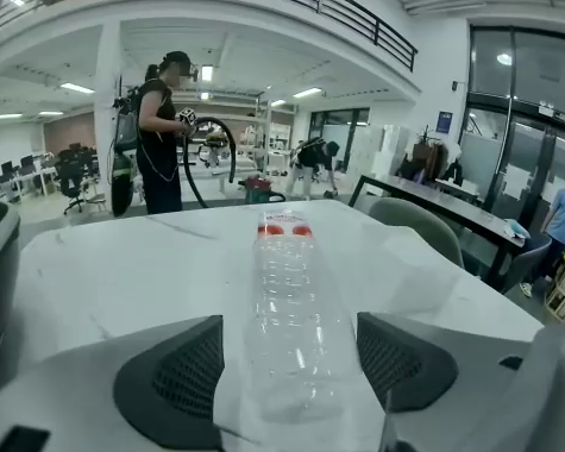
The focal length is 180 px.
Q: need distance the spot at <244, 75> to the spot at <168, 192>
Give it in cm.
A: 411.9 cm
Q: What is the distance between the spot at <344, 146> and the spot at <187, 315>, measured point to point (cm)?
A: 569.5 cm
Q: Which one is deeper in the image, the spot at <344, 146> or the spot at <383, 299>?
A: the spot at <344, 146>
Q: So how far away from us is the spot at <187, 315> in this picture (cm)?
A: 13.4 cm
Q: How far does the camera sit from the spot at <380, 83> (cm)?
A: 290.1 cm
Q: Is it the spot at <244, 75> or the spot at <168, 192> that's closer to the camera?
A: the spot at <168, 192>
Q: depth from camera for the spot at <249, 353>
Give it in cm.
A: 11.1 cm
